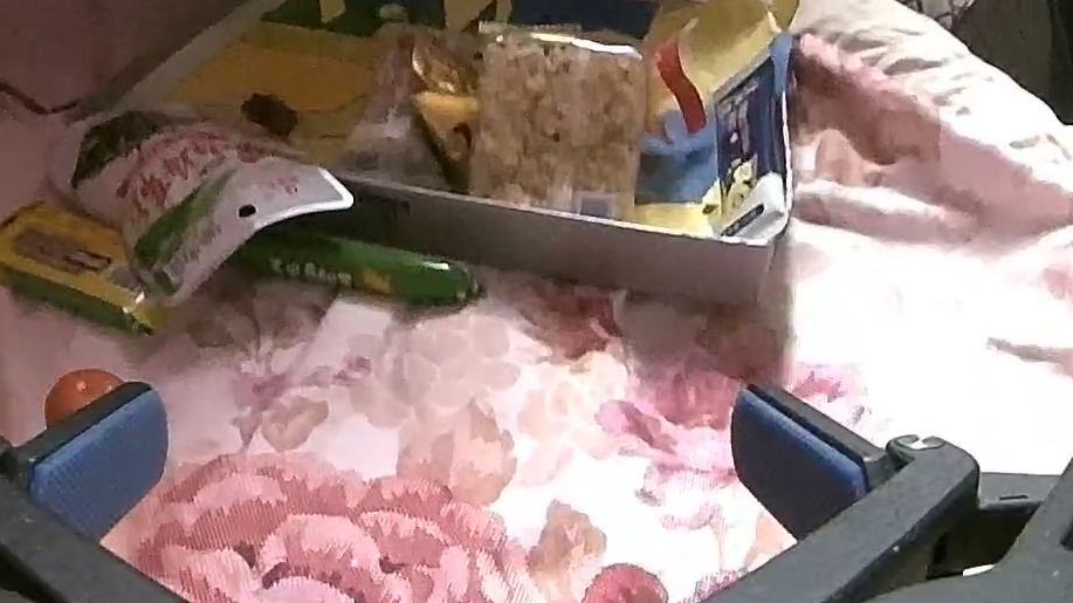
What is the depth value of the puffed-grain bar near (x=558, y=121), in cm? approx. 39 cm
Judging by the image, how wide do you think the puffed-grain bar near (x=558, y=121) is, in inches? approx. 3 in
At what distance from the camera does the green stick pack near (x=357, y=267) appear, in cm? approx. 35 cm
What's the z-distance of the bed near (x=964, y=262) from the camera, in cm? approx. 37 cm
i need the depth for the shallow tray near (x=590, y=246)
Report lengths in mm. approx. 355 mm
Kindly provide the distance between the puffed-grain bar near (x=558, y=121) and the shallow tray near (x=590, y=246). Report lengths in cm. approx. 6 cm
